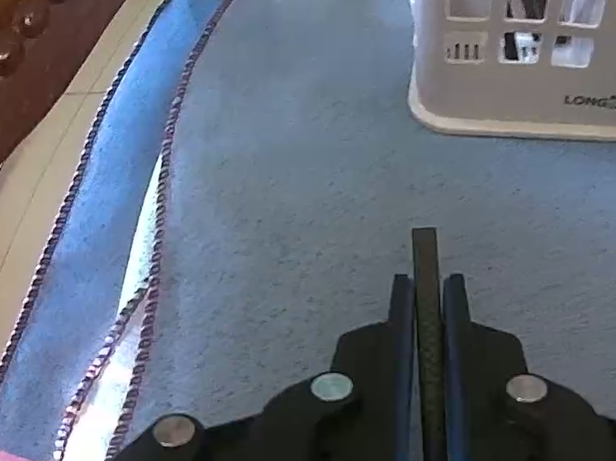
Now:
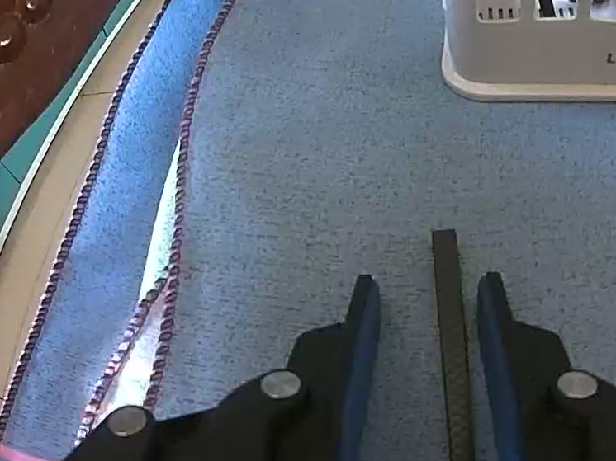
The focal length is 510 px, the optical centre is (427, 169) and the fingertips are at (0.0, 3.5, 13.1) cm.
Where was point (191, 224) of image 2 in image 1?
[171, 238]
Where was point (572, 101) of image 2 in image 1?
[529, 138]
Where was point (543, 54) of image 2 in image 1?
[505, 94]
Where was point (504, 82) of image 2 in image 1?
[466, 117]
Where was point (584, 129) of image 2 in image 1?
[539, 164]
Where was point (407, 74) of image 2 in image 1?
[375, 105]
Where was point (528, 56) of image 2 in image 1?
[490, 95]
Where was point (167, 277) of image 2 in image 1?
[147, 288]
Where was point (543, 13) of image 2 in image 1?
[507, 56]
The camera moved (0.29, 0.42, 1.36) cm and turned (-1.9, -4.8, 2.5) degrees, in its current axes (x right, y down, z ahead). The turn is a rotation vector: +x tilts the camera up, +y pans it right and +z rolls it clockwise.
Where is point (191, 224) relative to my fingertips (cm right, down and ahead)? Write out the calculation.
In image 1: (171, 238)
Lens distortion: too large to triangulate
Depth by eye ≈ 15.9 cm
Right of the camera ≈ -8.0 cm
Down from the camera ≈ 1.9 cm
Offset = (right, down, depth) − fingertips = (-8.0, 1.9, 15.9) − (0.0, 3.5, 13.1) = (-8.0, -1.6, 2.8) cm
Between the fingers? no
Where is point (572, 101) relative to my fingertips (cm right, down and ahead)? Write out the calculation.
In image 1: (529, 138)
Lens distortion: too large to triangulate
Depth by eye ≈ 18.3 cm
Right of the camera ≈ 5.4 cm
Down from the camera ≈ -2.5 cm
Offset = (right, down, depth) − fingertips = (5.4, -2.5, 18.3) − (0.0, 3.5, 13.1) = (5.4, -6.0, 5.2) cm
Between the fingers? no
